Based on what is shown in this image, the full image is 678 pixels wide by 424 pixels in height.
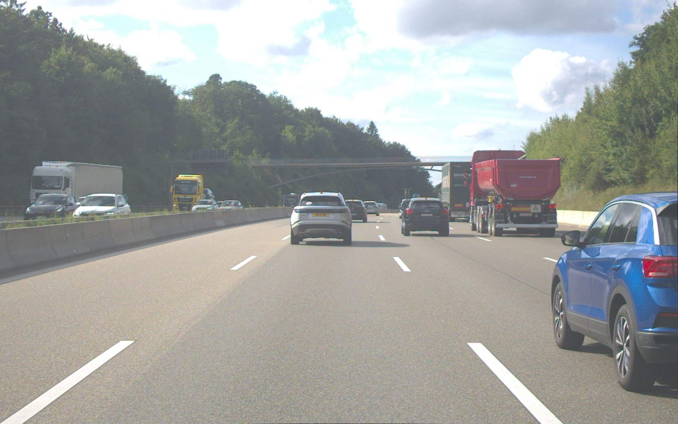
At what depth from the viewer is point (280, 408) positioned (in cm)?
863

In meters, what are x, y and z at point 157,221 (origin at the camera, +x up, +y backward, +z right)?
(-0.44, -40.90, -6.05)

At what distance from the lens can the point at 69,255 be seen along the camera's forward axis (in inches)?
1085

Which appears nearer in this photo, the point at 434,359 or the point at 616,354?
the point at 616,354

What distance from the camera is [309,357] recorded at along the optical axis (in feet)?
37.4

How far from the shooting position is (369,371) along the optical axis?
1057 centimetres

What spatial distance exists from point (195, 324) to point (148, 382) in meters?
4.40

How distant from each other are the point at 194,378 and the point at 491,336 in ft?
13.8

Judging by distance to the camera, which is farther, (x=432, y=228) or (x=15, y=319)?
(x=432, y=228)

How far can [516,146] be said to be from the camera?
54.8 metres

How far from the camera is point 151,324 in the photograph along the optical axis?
1410cm

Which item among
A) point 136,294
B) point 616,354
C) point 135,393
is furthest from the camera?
point 136,294

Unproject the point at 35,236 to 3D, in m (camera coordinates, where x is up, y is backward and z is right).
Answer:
(-0.60, -25.37, -6.31)

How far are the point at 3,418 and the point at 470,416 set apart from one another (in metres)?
3.21

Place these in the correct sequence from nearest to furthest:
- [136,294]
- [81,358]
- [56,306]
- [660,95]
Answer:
[81,358] → [56,306] → [136,294] → [660,95]

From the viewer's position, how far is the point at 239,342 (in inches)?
494

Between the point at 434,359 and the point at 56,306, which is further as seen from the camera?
the point at 56,306

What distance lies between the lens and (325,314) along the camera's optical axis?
15499 millimetres

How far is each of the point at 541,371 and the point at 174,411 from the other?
3.58 metres

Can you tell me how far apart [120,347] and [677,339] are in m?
5.80

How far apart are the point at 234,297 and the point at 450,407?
932 cm

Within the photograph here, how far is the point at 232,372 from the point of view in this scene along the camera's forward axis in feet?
33.9

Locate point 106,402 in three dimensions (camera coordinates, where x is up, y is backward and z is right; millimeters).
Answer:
(-1418, -8858, -1689)
